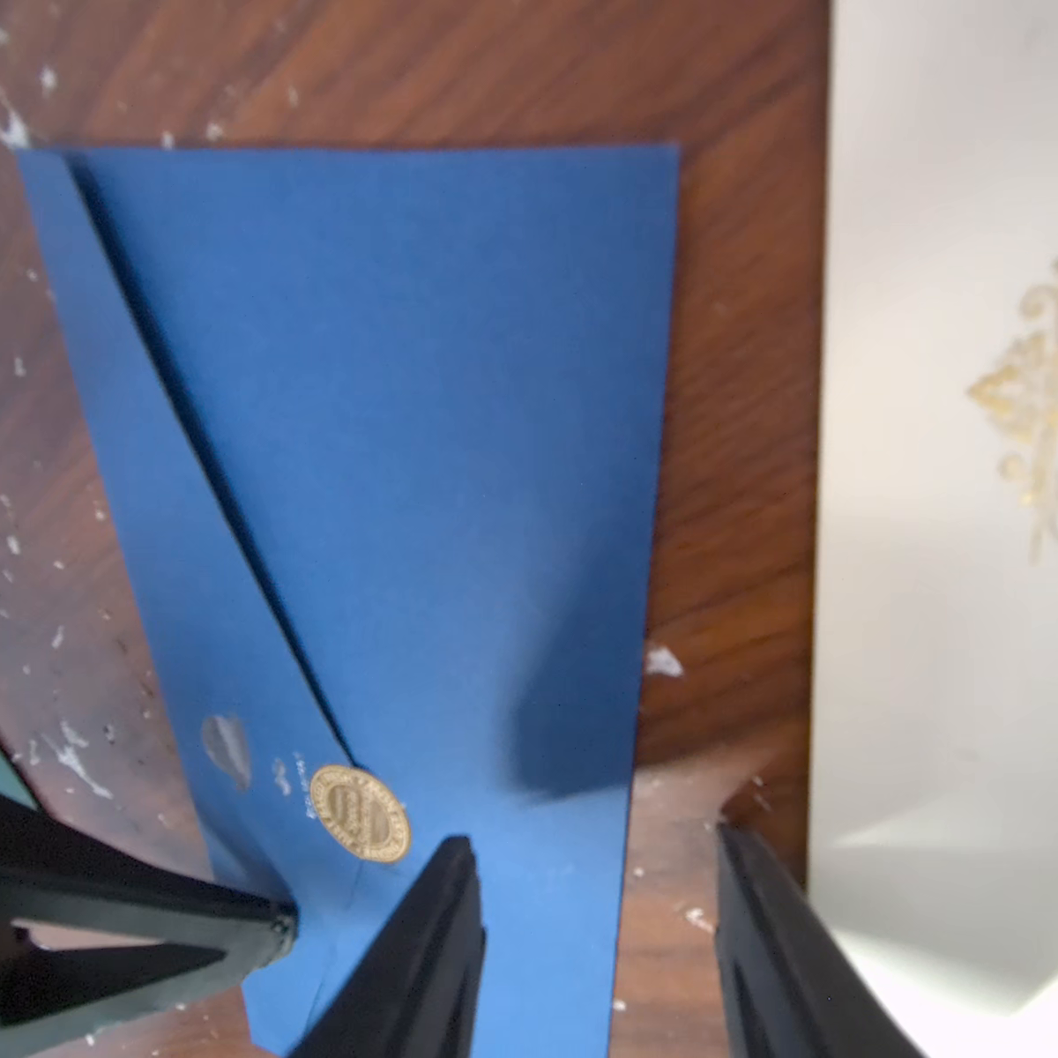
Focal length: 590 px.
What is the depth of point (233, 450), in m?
0.111
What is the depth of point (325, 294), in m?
0.093
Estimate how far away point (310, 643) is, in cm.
12.0
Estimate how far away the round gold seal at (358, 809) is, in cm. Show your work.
Actual size ≈ 2.6 cm
Endpoints: (318, 769), (404, 855)
Apparent size = √((404 - 318)² + (855 - 769)²) = 122 px
Depth = focal length × actual size / apparent size = 590 × 2.6 / 122 = 12.6 cm
